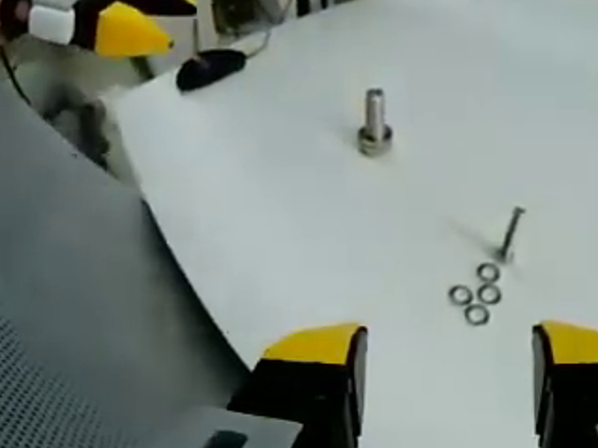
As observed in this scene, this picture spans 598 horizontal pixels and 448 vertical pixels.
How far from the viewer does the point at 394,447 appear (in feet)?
0.728

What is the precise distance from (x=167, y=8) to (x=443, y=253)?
28.3 cm

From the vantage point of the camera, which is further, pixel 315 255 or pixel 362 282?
pixel 315 255

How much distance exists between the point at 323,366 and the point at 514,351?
0.701 ft

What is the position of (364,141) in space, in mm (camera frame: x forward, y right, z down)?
(389, 65, -83)

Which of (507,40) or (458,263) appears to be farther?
(507,40)

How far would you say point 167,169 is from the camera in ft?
1.416

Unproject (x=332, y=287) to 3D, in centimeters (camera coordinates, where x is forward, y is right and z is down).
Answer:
(30.7, 2.5, 4.9)

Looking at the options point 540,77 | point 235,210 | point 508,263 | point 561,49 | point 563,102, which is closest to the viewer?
point 508,263

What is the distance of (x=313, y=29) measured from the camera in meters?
0.617

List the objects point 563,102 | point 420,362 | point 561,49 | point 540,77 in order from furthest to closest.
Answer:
1. point 561,49
2. point 540,77
3. point 563,102
4. point 420,362

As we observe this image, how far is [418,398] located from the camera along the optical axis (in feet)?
0.785

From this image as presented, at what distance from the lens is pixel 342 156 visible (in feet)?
1.315

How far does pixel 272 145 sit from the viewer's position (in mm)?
430

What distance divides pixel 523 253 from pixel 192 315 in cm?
27.8

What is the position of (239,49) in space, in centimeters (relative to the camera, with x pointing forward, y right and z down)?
(59.9, -11.1, -27.1)

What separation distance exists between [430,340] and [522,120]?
29.1 centimetres

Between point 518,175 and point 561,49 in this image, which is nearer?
point 518,175

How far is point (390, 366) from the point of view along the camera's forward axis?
0.257m

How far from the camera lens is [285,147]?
42.3 centimetres

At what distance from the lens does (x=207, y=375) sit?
28.4 cm

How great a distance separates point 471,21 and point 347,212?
1.589 feet

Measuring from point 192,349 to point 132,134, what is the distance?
31.4cm
